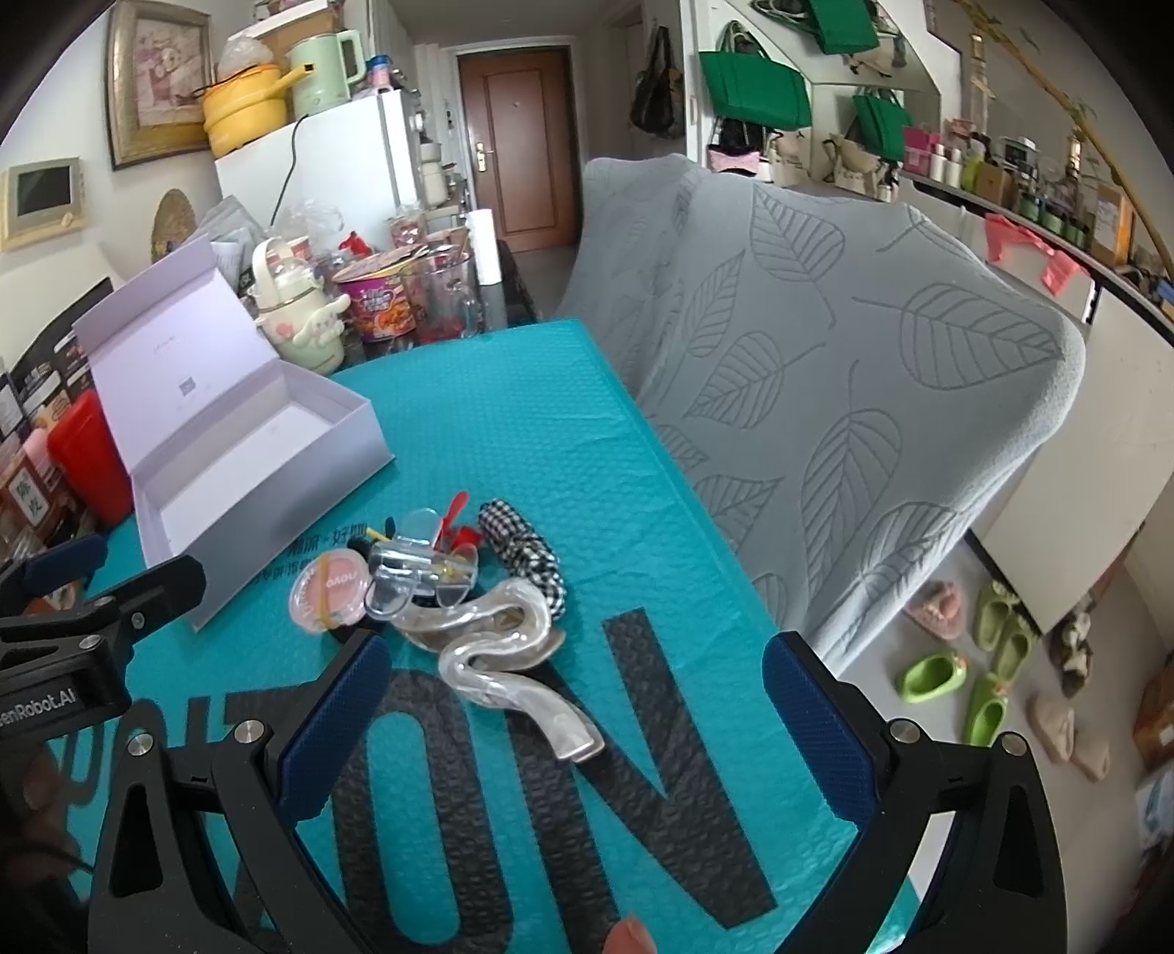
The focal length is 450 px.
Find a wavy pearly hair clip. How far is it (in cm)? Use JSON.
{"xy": [507, 654], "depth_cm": 19.5}
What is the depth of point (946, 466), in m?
0.233
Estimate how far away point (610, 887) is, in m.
0.139
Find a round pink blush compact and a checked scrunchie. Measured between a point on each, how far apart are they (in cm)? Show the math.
Round pink blush compact: pixel (329, 588), depth: about 21.7 cm
Checked scrunchie: pixel (525, 551), depth: about 23.3 cm
Offset across the image: about 11.0 cm
Depth offset = 23.3 - 21.7 = 1.6 cm
Straight-line distance = sqrt(offset across the image^2 + depth offset^2) = sqrt(11.0^2 + 1.6^2) = 11.1 cm
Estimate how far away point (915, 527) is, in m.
0.258
